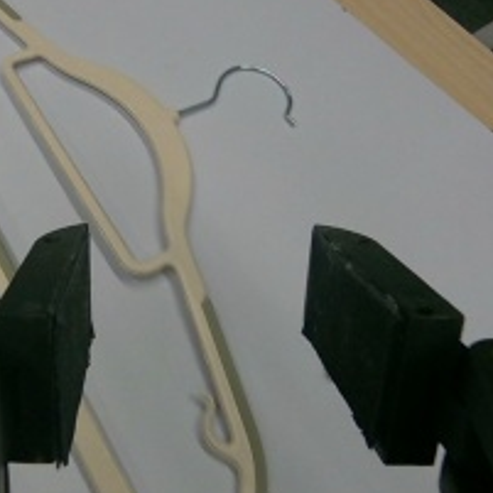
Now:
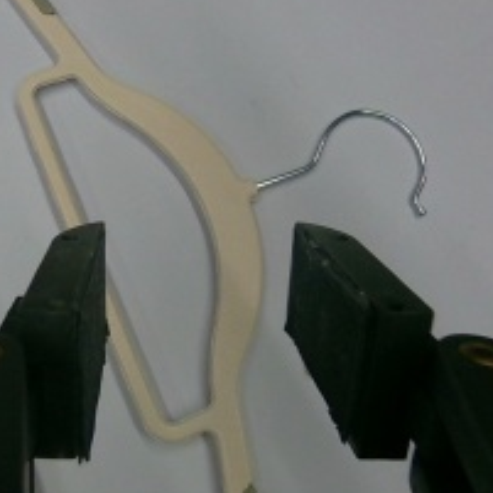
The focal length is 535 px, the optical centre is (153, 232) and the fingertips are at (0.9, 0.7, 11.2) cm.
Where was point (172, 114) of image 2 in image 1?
[112, 73]
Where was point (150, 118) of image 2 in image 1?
[96, 76]
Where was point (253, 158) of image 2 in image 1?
[172, 96]
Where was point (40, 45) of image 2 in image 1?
[12, 39]
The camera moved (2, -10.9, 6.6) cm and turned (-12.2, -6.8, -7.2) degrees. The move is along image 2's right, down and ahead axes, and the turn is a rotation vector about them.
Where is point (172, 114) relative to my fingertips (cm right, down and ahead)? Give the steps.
In image 1: (112, 73)
Lens distortion: small
With the camera's turn undone = (112, 73) rotated by (12.2, 6.8, 7.2) degrees = (205, -62)
Parallax in y = -62 - 114 = -176 px
Pixels from centre = -62 - 232 = -294 px
Depth = (focal length * move down - pixels from centre * move ahead) / parallax = (535 * (-10.9) - (-294) * 6.6) / (-176) = (-5831.5 - (-1940.4)) / (-176) = -3891.1 / (-176) = 22.1 cm
Right of the camera = (x - centre x) * depth / focal length = (172 - 153) * 22.1 / 535 = 0.8 cm
Down from the camera = (y - centre y) * depth / focal length = (114 - 232) * 22.1 / 535 = -4.9 cm
Offset = (right, down, depth) - fingertips = (0.8, -4.9, 22.1) - (0.9, 0.7, 11.2) = (-0.1, -5.6, 10.9) cm
Between the fingers? no
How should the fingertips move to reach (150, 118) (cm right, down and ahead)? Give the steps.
In image 1: (96, 76)
Lens distortion: small
With the camera's turn undone = (96, 76) rotated by (12.2, 6.8, 7.2) degrees = (187, -59)
Parallax in y = -59 - 118 = -177 px
Pixels from centre = -59 - 232 = -291 px
Depth = (focal length * move down - pixels from centre * move ahead) / parallax = (535 * (-10.9) - (-291) * 6.6) / (-177) = (-5831.5 - (-1920.6)) / (-177) = -3910.9 / (-177) = 22.1 cm
Right of the camera = (x - centre x) * depth / focal length = (150 - 153) * 22.1 / 535 = -0.1 cm
Down from the camera = (y - centre y) * depth / focal length = (118 - 232) * 22.1 / 535 = -4.7 cm
Offset = (right, down, depth) - fingertips = (-0.1, -4.7, 22.1) - (0.9, 0.7, 11.2) = (-1.0, -5.4, 10.9) cm
Between the fingers? no
